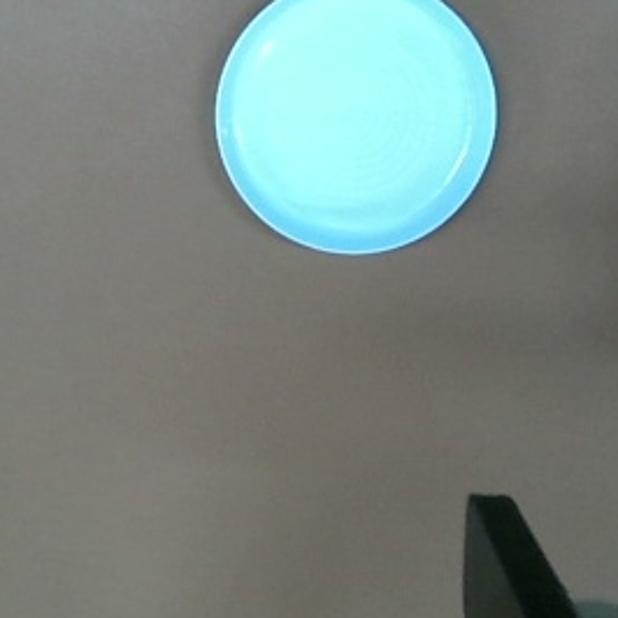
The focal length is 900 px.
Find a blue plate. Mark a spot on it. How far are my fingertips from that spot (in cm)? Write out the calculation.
Where the fingertips would meet: pixel (199, 545), depth ≈ 16.4 cm
Blue plate: pixel (354, 89), depth ≈ 60.5 cm
Forward = object depth − fingertip depth = 60.5 − 16.4 = 44.1 cm
Right of the fingertips ≈ 7.6 cm
Down from the fingertips ≈ -14.0 cm
Distance = √(forward² + right² + down²) = √(44.1² + 7.6² + (-14.0)²) = 46.9 cm
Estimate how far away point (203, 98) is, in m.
0.62
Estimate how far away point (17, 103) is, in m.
0.63
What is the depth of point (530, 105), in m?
0.61
